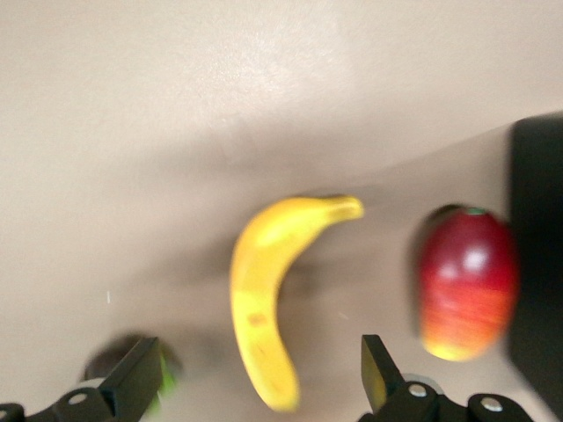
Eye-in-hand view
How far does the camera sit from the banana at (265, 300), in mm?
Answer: 242 millimeters or so.
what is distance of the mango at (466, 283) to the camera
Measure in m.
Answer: 0.224 meters, roughly.
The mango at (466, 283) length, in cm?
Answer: Probably 11.4 centimeters.
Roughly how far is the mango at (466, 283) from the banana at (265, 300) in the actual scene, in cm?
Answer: 13.6 centimeters
